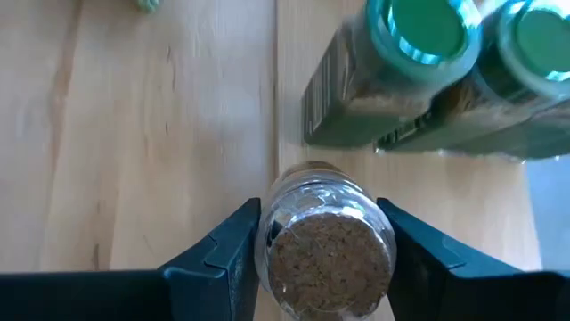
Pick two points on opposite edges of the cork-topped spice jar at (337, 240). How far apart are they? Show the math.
Real size ≈ 3.7 cm
Edge pixels: (256, 239), (395, 242)
Apparent size = √((395 - 256)² + (242 - 239)²) = 139 px
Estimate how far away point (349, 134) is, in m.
0.16
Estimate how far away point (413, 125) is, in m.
0.15
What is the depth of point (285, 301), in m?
0.07
